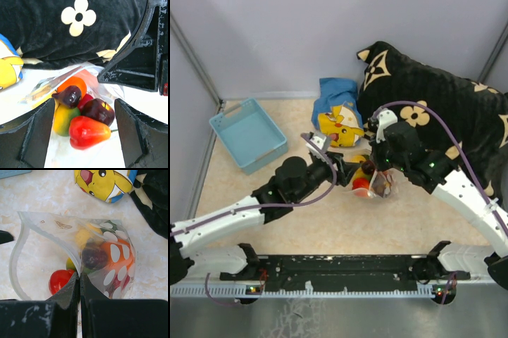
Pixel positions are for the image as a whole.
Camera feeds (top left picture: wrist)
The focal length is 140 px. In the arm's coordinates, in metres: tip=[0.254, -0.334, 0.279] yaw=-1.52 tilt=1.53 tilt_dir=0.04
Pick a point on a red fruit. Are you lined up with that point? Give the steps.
Red fruit: at (85, 132)
Spot straight below the gripper: (57, 151)
Gap right in the image: about 0.033 m
Gap up in the image: about 0.004 m
Image right, in the arm's axes = (cos(yaw), sin(yaw)) = (cos(-1.52), sin(-1.52)) = (0.051, -0.999)
Image up, in the arm's axes = (-sin(yaw), cos(yaw)) = (0.999, 0.051)
Move = gap right * image right + gap up * image up = 0.033 * (0.051, -0.999) + 0.004 * (0.999, 0.051) = (0.006, -0.033) m
Target = tip + move = (0.254, -0.334) + (0.006, -0.033) = (0.260, -0.367) m
Distance to move = sqrt(0.006^2 + (-0.033)^2) = 0.034 m
Lined up (within 0.02 m)? 0.034 >= 0.02, so no
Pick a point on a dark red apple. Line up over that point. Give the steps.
Dark red apple: at (99, 110)
Spot straight below the gripper: (57, 151)
Gap right in the image: about 0.067 m
Gap up in the image: about 0.060 m
Image right, in the arm's axes = (cos(yaw), sin(yaw)) = (cos(-1.52), sin(-1.52)) = (0.051, -0.999)
Image up, in the arm's axes = (-sin(yaw), cos(yaw)) = (0.999, 0.051)
Move = gap right * image right + gap up * image up = 0.067 * (0.051, -0.999) + 0.060 * (0.999, 0.051) = (0.063, -0.064) m
Target = tip + move = (0.254, -0.334) + (0.063, -0.064) = (0.317, -0.398) m
Distance to move = sqrt(0.063^2 + (-0.064)^2) = 0.090 m
Lined up already (within 0.02 m)? 0.090 >= 0.02, so no
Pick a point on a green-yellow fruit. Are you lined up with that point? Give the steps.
Green-yellow fruit: at (62, 119)
Spot straight below the gripper: (57, 151)
Gap right in the image: about -0.006 m (measured parallel to the ground, though from here the point appears right of the landing spot)
Gap up in the image: about 0.041 m
Image right, in the arm's axes = (cos(yaw), sin(yaw)) = (cos(-1.52), sin(-1.52)) = (0.051, -0.999)
Image up, in the arm's axes = (-sin(yaw), cos(yaw)) = (0.999, 0.051)
Move = gap right * image right + gap up * image up = -0.006 * (0.051, -0.999) + 0.041 * (0.999, 0.051) = (0.041, 0.008) m
Target = tip + move = (0.254, -0.334) + (0.041, 0.008) = (0.295, -0.326) m
Distance to move = sqrt(0.041^2 + 0.008^2) = 0.042 m
Lined up (within 0.02 m)? 0.042 >= 0.02, so no
